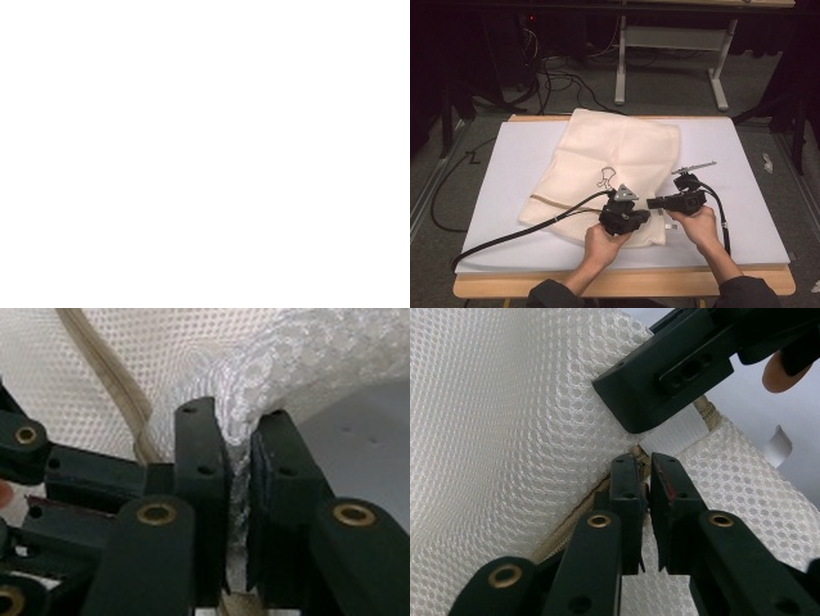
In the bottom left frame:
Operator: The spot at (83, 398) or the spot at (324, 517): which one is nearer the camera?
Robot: Between the spot at (83, 398) and the spot at (324, 517), the one closer to the camera is the spot at (324, 517).
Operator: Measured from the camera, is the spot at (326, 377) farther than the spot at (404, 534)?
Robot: Yes
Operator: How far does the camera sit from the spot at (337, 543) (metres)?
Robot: The camera sees the spot at (337, 543) at a depth of 0.065 meters.
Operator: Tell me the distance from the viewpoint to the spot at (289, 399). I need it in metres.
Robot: From where the picture was taken, the spot at (289, 399) is about 0.102 meters away.
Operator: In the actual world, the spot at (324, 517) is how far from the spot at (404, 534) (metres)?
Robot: Straight-line distance, the spot at (324, 517) to the spot at (404, 534): 0.011 meters.
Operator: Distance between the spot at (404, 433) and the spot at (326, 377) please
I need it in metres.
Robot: A straight line from the spot at (404, 433) to the spot at (326, 377) would be 0.078 meters long.
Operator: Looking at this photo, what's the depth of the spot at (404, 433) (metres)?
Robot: The image puts the spot at (404, 433) at a depth of 0.166 meters.
